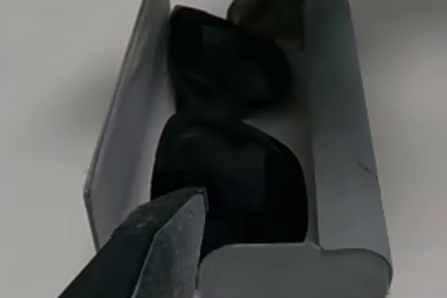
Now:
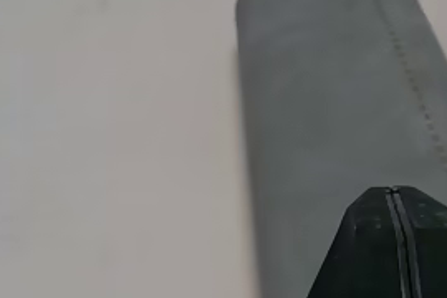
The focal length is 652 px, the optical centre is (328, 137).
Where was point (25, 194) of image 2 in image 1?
[33, 121]
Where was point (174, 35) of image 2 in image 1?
hidden
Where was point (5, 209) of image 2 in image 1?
[17, 129]
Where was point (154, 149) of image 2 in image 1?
hidden
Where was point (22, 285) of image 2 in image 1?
[22, 181]
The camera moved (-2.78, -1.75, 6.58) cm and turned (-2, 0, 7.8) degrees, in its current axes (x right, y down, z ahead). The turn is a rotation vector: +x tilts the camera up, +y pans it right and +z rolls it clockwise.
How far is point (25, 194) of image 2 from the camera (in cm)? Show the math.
Match in image 1: (33, 121)
Lens distortion: small
With the camera's turn undone = (33, 121) rotated by (2, 0, -7.8) degrees = (32, 139)
Shift in y = 139 − 194 = -55 px
Pixels from centre = 139 − 137 = 2 px
Depth = (focal length × move down − pixels from centre × move ahead) / shift = (652 × (-1.75) − 2 × 6.58) / (-55) = (-1141 − 13.16) / (-55) = -1154.16 / (-55) = 21.0 cm
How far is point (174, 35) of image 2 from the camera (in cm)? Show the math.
Match in image 1: hidden, so can't triangulate
Estimated depth ≈ 26.1 cm
